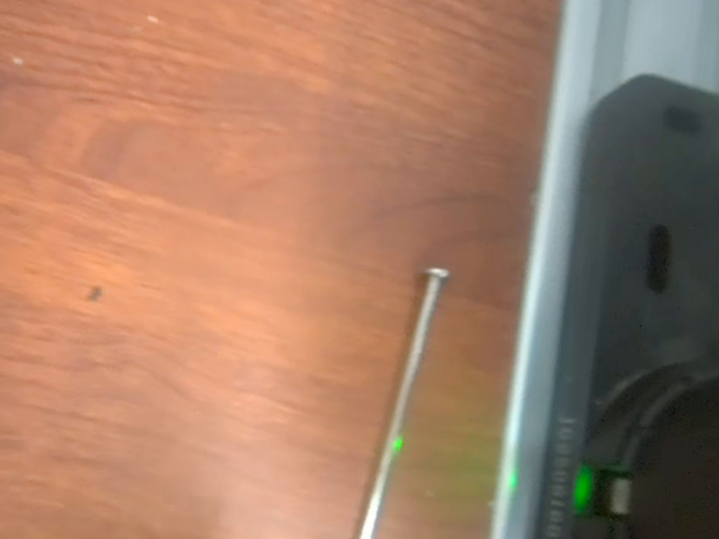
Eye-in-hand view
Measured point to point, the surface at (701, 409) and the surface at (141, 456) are twelve centimetres apart.
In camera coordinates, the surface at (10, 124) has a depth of twelve centimetres.
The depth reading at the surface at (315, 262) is fifteen centimetres.
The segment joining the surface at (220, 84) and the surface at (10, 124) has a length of five centimetres.
